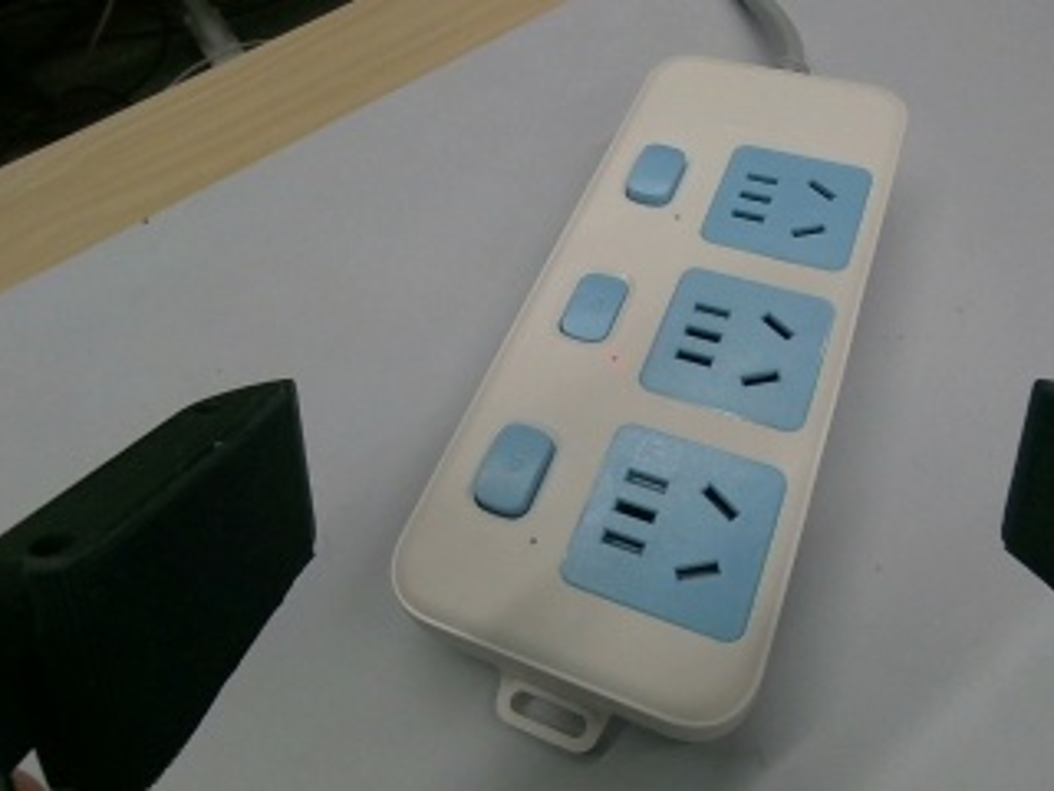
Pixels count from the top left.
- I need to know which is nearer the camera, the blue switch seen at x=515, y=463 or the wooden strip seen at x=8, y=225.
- The blue switch.
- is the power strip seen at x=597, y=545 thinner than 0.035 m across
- No.
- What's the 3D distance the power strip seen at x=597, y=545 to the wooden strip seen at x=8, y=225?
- Approx. 0.271 m.
